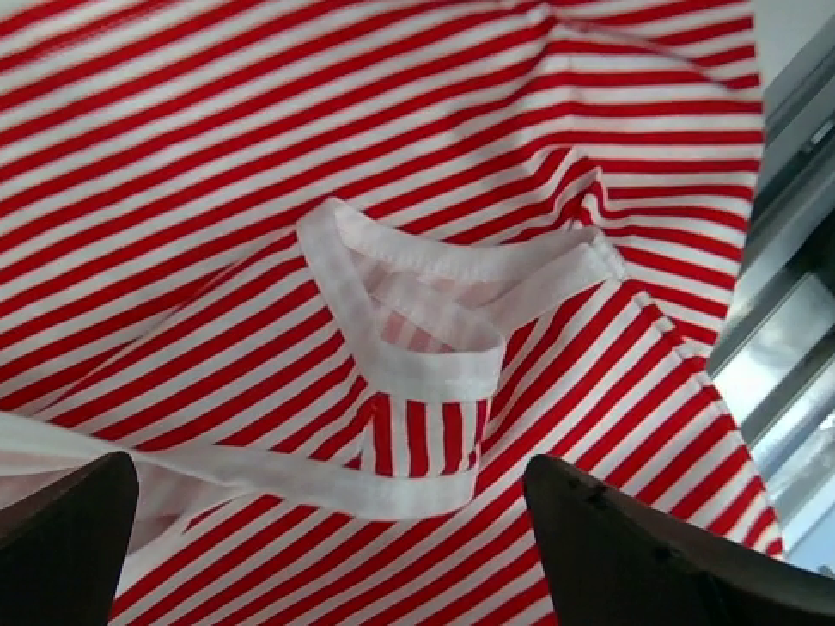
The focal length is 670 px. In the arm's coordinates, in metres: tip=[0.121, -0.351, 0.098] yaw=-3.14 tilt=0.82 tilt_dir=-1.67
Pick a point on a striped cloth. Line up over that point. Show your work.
Striped cloth: pixel (126, 217)
Spot straight below the gripper: (319, 446)
Gap right in the image ≈ -0.060 m
Gap up in the image ≈ 0.070 m
Image right, in the arm's axes = (cos(yaw), sin(yaw)) = (cos(-3.14), sin(-3.14)) = (-1.000, -0.002)
Image up, in the arm's axes = (-sin(yaw), cos(yaw)) = (0.002, -1.000)
Move = gap right × image right + gap up × image up = -0.060 × (-1.000, -0.002) + 0.070 × (0.002, -1.000) = (0.060, -0.070) m
New position = tip + move = (0.121, -0.351) + (0.060, -0.070) = (0.181, -0.421) m
Length of the move = √(0.060² + (-0.070)²) = 0.092 m
Lined up to begin with (within 0.02 m)? 0.092 ≥ 0.02, so no
